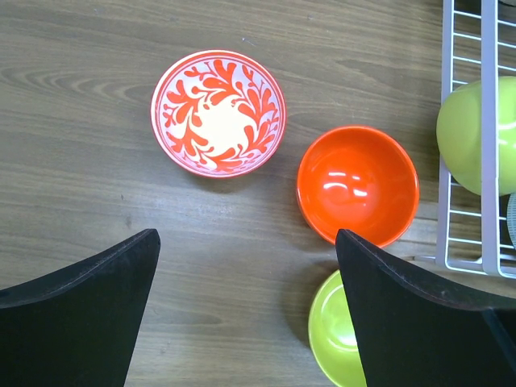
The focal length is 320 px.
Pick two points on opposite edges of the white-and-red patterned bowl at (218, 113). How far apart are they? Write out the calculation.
Real size ≈ 11.5 cm
Edges: (150, 114), (286, 114)
Size in pixels = 286 − 150 = 136 px
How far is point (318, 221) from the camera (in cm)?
28.7
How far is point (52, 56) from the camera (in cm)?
31.5
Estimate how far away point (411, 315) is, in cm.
7.7
